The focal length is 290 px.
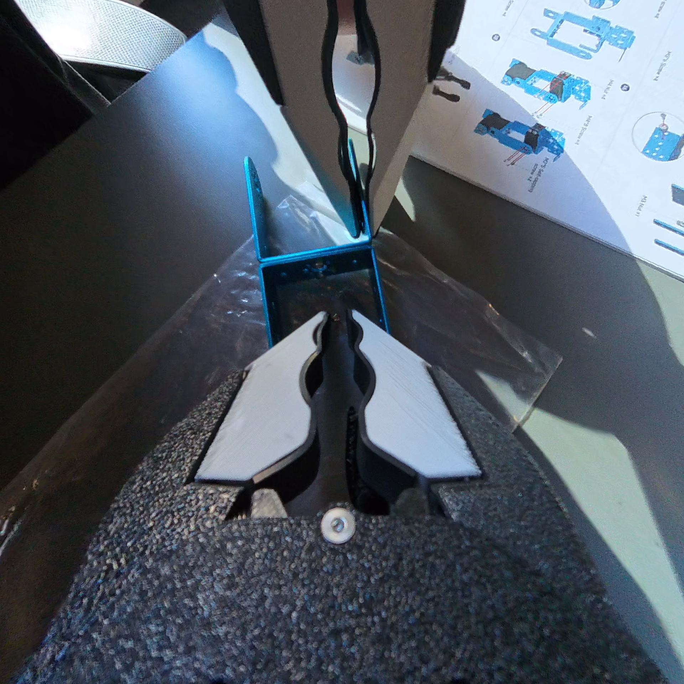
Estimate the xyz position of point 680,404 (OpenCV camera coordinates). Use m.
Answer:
(0.175, 0.032, 0.148)

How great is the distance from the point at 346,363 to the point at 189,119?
0.595 ft

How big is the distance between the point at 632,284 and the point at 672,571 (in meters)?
0.142

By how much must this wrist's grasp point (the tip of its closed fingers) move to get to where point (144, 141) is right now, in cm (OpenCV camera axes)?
(-12.1, -10.8, 2.4)

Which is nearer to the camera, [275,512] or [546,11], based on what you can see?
[275,512]

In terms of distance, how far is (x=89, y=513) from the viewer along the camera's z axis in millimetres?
141

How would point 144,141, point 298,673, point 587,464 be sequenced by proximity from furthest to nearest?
point 144,141, point 587,464, point 298,673

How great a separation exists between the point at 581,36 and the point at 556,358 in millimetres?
209

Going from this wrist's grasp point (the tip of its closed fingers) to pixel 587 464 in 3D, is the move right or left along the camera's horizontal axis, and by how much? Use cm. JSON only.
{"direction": "right", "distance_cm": 12.4}

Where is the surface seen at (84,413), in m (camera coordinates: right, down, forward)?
(-0.134, 0.037, 0.149)

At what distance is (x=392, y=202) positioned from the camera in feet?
0.555

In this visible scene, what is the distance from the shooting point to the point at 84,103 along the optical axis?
19.4 cm

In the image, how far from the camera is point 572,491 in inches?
5.58

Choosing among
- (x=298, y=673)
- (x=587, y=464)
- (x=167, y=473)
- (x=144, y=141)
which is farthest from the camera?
(x=144, y=141)

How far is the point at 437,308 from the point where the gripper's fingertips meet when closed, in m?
0.054

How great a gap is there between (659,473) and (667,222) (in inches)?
5.46

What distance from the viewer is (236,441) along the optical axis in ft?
0.233

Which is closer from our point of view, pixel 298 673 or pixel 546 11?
pixel 298 673

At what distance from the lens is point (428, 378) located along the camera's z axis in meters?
0.090

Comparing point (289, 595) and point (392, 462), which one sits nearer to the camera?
point (289, 595)

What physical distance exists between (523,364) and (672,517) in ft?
0.320

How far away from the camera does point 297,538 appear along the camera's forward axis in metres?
0.050

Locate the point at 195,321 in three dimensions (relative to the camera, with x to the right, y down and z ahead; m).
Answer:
(-0.081, -0.011, 0.158)

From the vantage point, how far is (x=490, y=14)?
0.187 metres

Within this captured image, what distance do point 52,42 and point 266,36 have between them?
1.443ft

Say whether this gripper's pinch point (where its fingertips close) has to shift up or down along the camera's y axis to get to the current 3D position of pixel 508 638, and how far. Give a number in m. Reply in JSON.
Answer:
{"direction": "down", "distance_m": 0.056}

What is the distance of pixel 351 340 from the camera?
12.6cm
